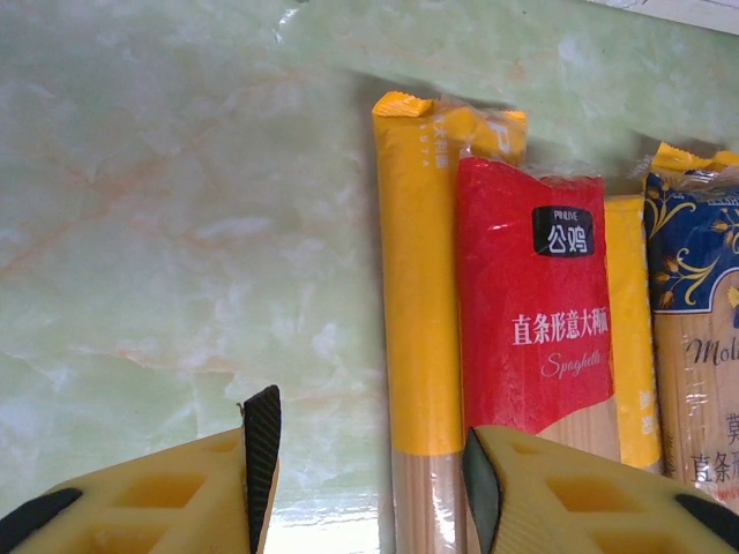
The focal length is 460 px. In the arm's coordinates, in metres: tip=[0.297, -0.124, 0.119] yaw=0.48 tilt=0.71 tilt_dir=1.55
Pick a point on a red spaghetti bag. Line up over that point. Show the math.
Red spaghetti bag: pixel (531, 300)
Going straight down, the gripper lands at: (282, 368)
Gap right in the image: about 0.088 m
Gap up in the image: about 0.029 m
Image right, in the arm's axes = (cos(yaw), sin(yaw)) = (cos(0.48), sin(0.48)) = (0.887, 0.462)
Image up, in the arm's axes = (-sin(yaw), cos(yaw)) = (-0.462, 0.887)
Move = gap right * image right + gap up * image up = 0.088 * (0.887, 0.462) + 0.029 * (-0.462, 0.887) = (0.065, 0.066) m
Goal = tip + move = (0.297, -0.124) + (0.065, 0.066) = (0.362, -0.058) m
Length of the move = sqrt(0.065^2 + 0.066^2) = 0.093 m
Lined up to begin with (within 0.02 m)? 0.093 >= 0.02, so no
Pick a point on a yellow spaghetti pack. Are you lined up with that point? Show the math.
Yellow spaghetti pack: pixel (416, 289)
Going straight down, the gripper lands at: (282, 368)
Gap right in the image: about 0.050 m
Gap up in the image: about 0.034 m
Image right, in the arm's axes = (cos(yaw), sin(yaw)) = (cos(0.48), sin(0.48)) = (0.887, 0.462)
Image up, in the arm's axes = (-sin(yaw), cos(yaw)) = (-0.462, 0.887)
Move = gap right * image right + gap up * image up = 0.050 * (0.887, 0.462) + 0.034 * (-0.462, 0.887) = (0.029, 0.053) m
Goal = tip + move = (0.297, -0.124) + (0.029, 0.053) = (0.326, -0.071) m
Length of the move = sqrt(0.029^2 + 0.053^2) = 0.060 m
Lined up (within 0.02 m)? 0.060 >= 0.02, so no
